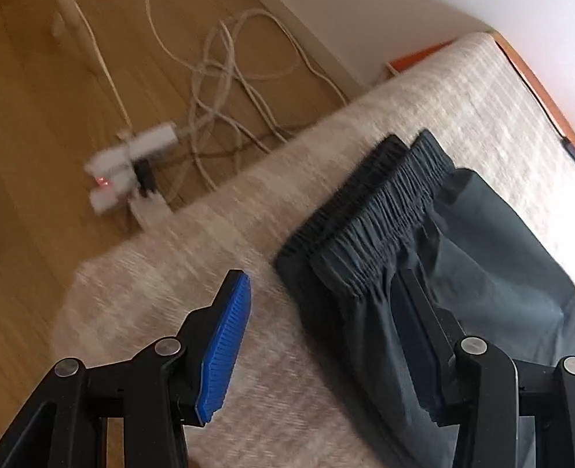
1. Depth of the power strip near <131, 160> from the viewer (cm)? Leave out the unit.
41.1
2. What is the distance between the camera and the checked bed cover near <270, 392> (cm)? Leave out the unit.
13.2
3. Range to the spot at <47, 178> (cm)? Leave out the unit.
40.7
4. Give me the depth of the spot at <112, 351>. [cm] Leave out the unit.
11.8
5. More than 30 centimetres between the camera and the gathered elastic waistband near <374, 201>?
No
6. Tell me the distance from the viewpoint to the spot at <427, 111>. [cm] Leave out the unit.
23.1
